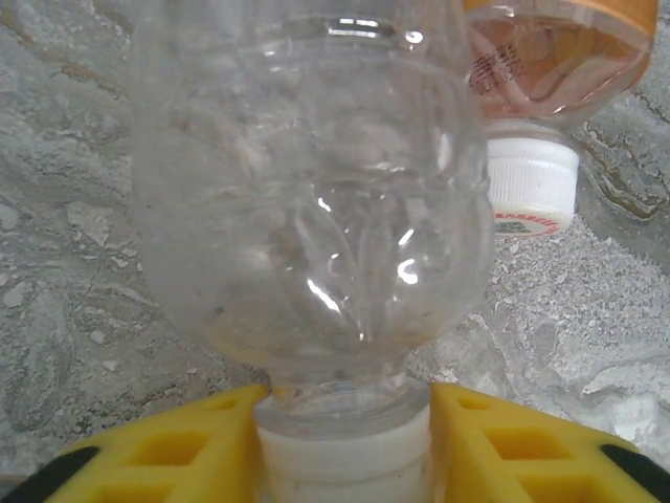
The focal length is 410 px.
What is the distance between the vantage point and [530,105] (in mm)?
91

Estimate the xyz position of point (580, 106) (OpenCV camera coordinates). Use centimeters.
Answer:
(5.5, -3.3, 9.3)

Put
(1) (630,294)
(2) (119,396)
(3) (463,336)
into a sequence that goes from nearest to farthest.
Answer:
(2) (119,396) < (3) (463,336) < (1) (630,294)

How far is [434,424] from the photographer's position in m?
0.081

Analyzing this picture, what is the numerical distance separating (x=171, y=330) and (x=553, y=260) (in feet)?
0.406

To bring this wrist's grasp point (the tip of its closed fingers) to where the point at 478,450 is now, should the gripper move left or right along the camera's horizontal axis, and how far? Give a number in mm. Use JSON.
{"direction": "right", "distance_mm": 20}

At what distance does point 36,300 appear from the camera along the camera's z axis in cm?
8.7

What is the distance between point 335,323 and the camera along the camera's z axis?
0.068 meters

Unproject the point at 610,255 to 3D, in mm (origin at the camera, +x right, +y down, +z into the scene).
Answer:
(102, 1, 153)

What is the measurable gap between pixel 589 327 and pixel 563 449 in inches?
3.90

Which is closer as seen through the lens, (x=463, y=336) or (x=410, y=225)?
(x=410, y=225)

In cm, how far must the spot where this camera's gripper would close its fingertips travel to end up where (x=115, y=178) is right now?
7.5

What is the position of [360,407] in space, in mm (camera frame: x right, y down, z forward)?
(4, 27, 71)

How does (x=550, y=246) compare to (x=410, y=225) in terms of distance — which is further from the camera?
(x=550, y=246)

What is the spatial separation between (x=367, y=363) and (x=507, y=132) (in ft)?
0.195

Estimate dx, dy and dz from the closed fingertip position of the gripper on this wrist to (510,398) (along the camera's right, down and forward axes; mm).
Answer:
(52, 11, 35)

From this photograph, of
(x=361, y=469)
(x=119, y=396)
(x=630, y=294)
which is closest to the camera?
(x=361, y=469)

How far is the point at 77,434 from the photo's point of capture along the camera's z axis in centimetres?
8.7

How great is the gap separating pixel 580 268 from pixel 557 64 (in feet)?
0.277

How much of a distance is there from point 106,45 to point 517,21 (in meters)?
0.095

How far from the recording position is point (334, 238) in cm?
6.9

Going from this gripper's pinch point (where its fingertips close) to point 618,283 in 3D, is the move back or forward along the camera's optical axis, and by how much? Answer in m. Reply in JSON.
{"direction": "forward", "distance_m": 0.060}

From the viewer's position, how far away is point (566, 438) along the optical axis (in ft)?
0.210

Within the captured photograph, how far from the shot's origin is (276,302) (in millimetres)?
69

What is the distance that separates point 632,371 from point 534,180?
106 mm

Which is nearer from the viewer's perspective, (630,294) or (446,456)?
(446,456)

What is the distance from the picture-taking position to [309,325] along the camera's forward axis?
6.9 cm
